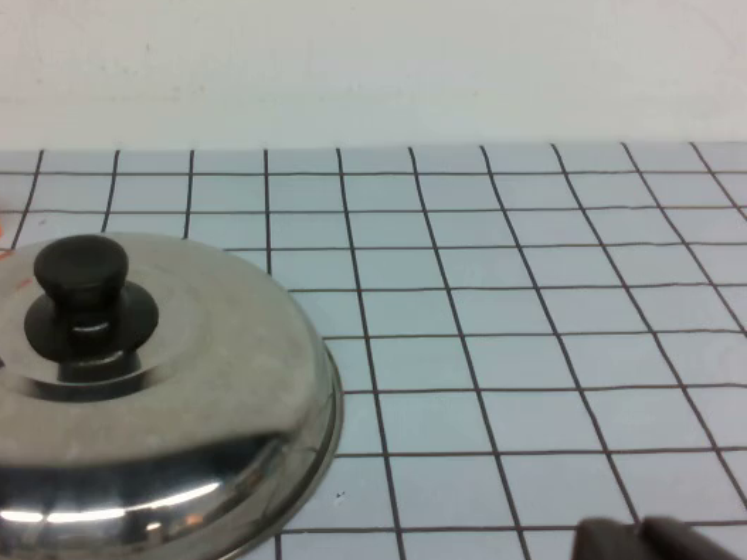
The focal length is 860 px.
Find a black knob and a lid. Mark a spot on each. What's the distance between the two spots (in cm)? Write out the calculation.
Black knob: pixel (90, 316), depth ≈ 35.2 cm
Lid: pixel (99, 413), depth ≈ 33.2 cm
Gap in the image plane ≈ 3.9 cm
Depth gap = 35.2 - 33.2 = 2.0 cm
Distance = sqrt(gap in the image plane^2 + depth gap^2) = sqrt(3.9^2 + 2.0^2) = 4.4 cm
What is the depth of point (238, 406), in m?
0.349
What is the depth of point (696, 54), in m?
0.564
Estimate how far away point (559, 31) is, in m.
0.546
